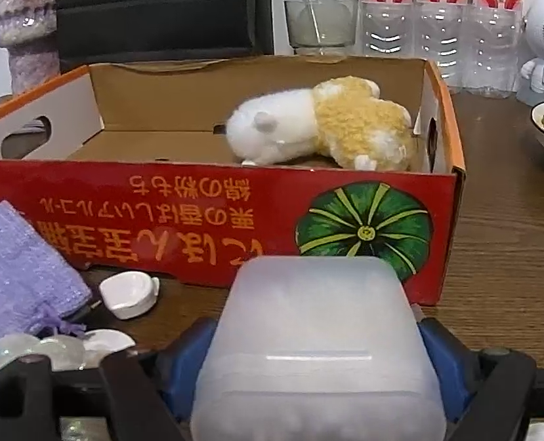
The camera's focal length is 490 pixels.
Question: How much more depth does point [457, 236] have than point [182, 316]?
Answer: approximately 4.3 centimeters

Question: Which sits further from the lens, point [54, 272] or point [146, 139]?
Answer: point [146, 139]

Question: So is point [5, 174] further from the camera than 10 centimeters, would you say?
Answer: yes

Question: Which of these is closer to the viewer: point [172, 153] or point [222, 278]?
Answer: point [222, 278]

